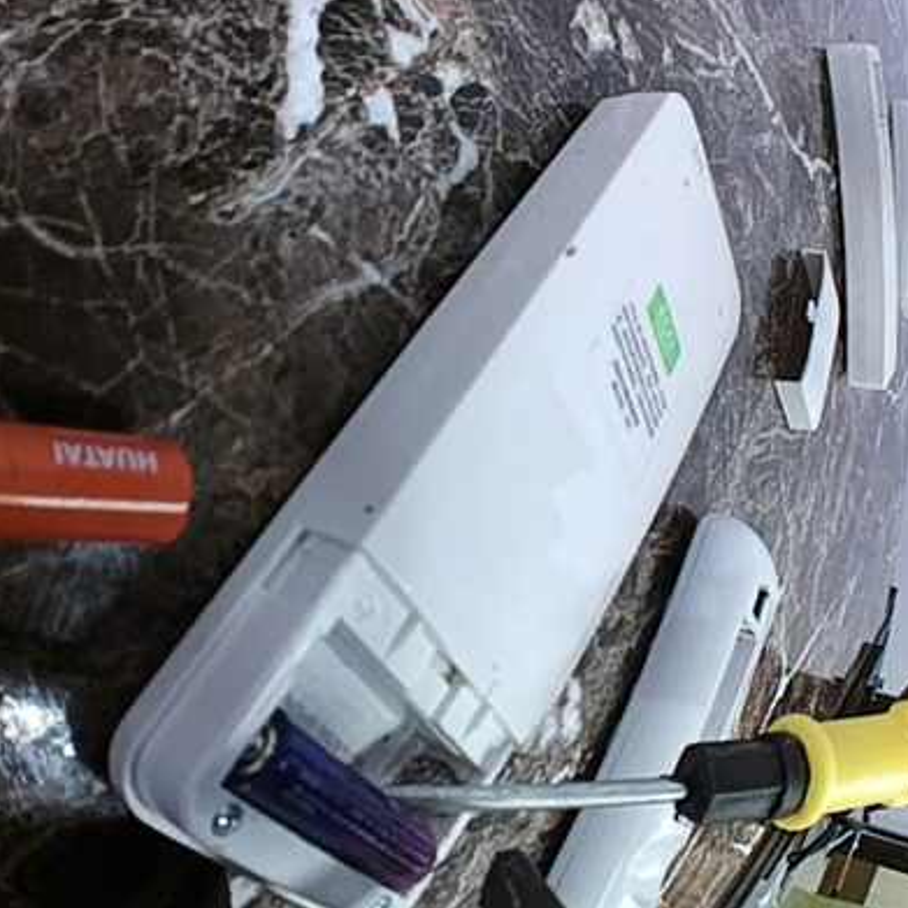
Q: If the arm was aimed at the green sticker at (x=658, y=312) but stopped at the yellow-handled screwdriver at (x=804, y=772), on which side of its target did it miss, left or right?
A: Right.
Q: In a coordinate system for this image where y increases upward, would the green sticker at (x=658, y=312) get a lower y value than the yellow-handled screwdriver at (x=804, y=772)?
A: No.
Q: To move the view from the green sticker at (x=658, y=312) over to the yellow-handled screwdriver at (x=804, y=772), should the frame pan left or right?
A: Right.
